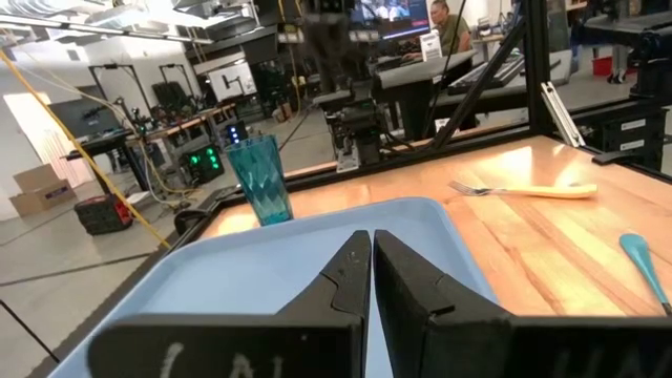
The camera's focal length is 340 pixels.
Depth estimate for the blue-handled spoon at (633, 243), please. In millimetres, please. Roughly is fine.
=> I'd say 344mm.
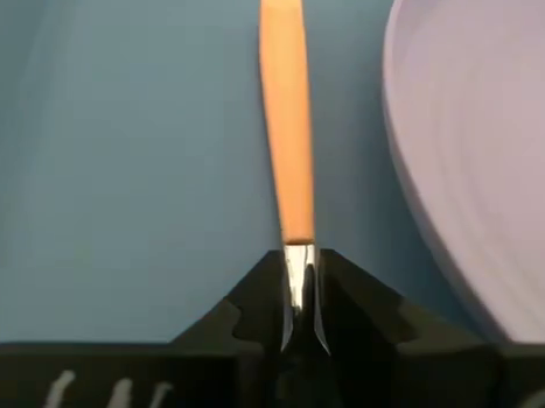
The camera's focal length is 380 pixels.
Depth estimate for the handle at (281, 19), please. In millimetres, please. Roughly is fine.
=> I'd say 145mm.
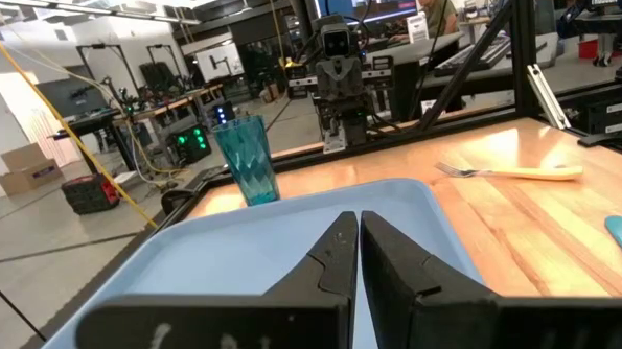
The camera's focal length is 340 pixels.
Depth estimate for the blue-handled spoon at (619, 226), please. In millimetres, please. Roughly is fine.
=> I'd say 344mm.
